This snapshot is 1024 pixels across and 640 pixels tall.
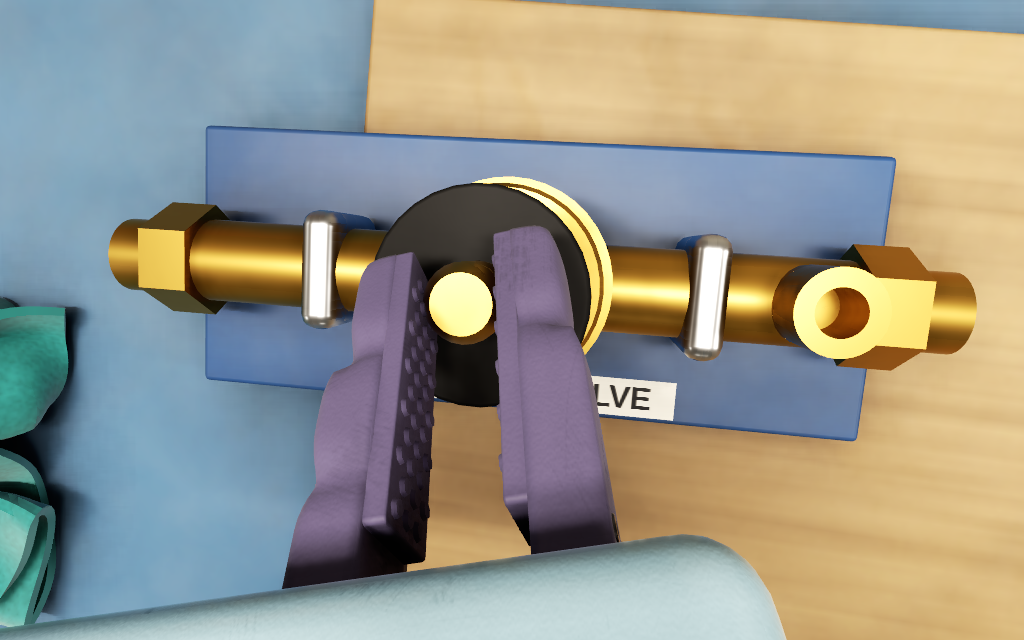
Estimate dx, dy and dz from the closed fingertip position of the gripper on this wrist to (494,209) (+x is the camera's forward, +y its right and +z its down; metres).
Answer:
(0.007, -0.001, -0.012)

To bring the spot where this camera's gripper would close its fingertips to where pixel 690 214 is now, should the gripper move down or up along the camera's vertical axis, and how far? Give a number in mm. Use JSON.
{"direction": "up", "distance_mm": 26}

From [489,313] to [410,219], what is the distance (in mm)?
33

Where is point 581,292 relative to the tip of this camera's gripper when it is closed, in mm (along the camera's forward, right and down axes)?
(7, 17, 6)

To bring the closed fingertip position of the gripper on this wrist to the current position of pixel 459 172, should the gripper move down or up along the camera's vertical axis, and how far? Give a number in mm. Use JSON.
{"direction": "up", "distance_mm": 43}

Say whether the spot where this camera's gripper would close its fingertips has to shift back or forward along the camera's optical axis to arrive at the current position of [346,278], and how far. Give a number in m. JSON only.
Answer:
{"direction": "forward", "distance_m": 0.068}

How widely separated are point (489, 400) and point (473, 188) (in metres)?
0.046

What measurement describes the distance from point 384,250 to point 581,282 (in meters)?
0.043

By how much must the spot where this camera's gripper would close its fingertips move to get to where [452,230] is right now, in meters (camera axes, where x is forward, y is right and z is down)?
(0.008, -0.010, -0.008)

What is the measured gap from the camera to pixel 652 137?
0.216 metres

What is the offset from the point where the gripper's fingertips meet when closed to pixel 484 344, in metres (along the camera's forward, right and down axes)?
(0.010, -0.004, 0.017)

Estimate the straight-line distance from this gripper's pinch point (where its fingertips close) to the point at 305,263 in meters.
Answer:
0.091

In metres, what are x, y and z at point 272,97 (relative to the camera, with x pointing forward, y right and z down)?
(0.243, -0.099, -0.092)

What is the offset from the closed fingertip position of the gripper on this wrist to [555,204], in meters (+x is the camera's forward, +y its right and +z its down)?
(0.044, 0.014, -0.020)

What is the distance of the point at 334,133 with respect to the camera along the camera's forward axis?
0.220m

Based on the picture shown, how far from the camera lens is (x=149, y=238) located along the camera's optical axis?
7.47 inches

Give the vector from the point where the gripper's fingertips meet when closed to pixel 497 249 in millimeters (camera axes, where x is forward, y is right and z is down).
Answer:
(-10, 0, -2)

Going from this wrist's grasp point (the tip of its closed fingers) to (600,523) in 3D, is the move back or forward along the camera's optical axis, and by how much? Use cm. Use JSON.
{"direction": "back", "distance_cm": 4.8}

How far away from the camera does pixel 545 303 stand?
0.098 metres

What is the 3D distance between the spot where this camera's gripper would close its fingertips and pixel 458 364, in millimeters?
26
